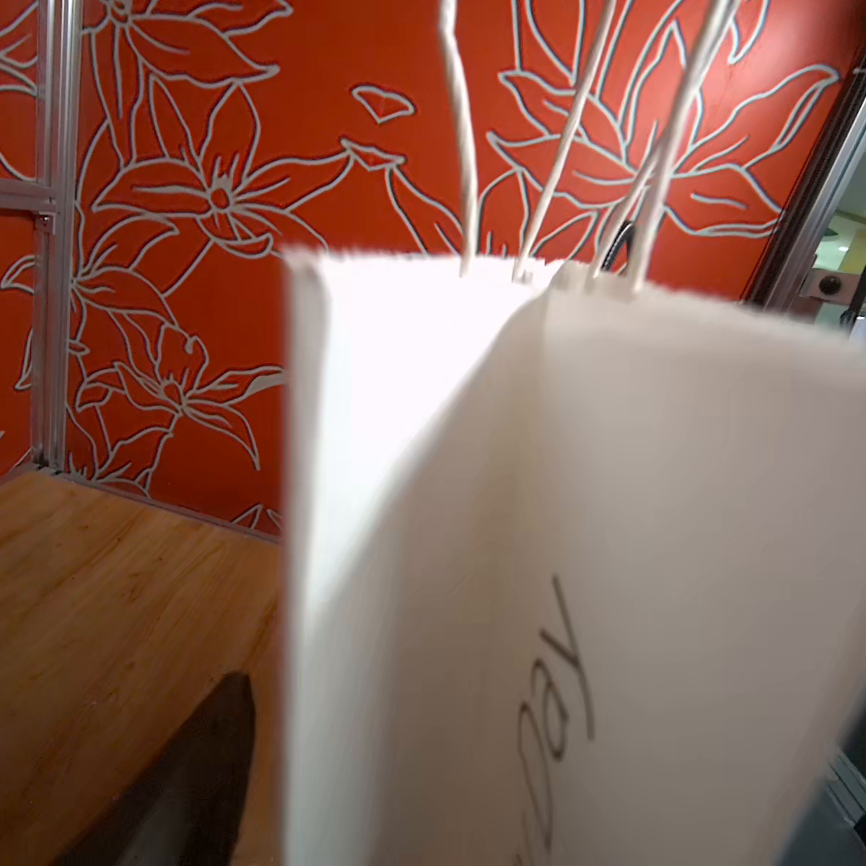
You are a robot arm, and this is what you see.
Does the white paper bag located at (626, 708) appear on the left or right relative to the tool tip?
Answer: Right
